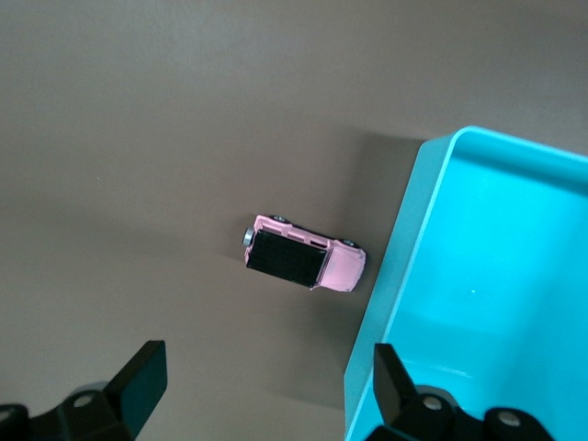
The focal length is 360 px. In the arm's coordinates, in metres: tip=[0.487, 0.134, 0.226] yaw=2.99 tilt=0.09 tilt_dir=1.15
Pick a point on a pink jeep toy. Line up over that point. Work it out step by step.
Pink jeep toy: pixel (287, 252)
Where the gripper would land: (287, 246)
Error right in the picture ≈ -0.001 m
Error up in the picture ≈ -0.006 m
Picture right, in the arm's axes = (cos(yaw), sin(yaw)) = (cos(2.99), sin(2.99)) = (-0.989, 0.151)
Picture up, in the arm's axes = (-sin(yaw), cos(yaw)) = (-0.151, -0.989)
Move = error right × picture right + error up × picture up = -0.001 × (-0.989, 0.151) + (-0.006) × (-0.151, -0.989) = (0.002, 0.006) m
New position = tip + move = (0.487, 0.134) + (0.002, 0.006) = (0.489, 0.140) m
Length of the move = √(0.002² + 0.006²) = 0.006 m
Lined up to begin with (within 0.02 m)? 0.006 < 0.02, so yes
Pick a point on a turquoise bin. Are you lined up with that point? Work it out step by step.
Turquoise bin: pixel (479, 302)
Where the gripper would land: (287, 246)
Error right in the picture ≈ 0.212 m
Error up in the picture ≈ -0.080 m
Picture right, in the arm's axes = (cos(yaw), sin(yaw)) = (cos(2.99), sin(2.99)) = (-0.989, 0.151)
Picture up, in the arm's axes = (-sin(yaw), cos(yaw)) = (-0.151, -0.989)
Move = error right × picture right + error up × picture up = 0.212 × (-0.989, 0.151) + (-0.080) × (-0.151, -0.989) = (-0.198, 0.111) m
New position = tip + move = (0.487, 0.134) + (-0.198, 0.111) = (0.289, 0.245) m
Length of the move = √((-0.198)² + 0.111²) = 0.227 m
Lined up (within 0.02 m)? 0.227 ≥ 0.02, so no
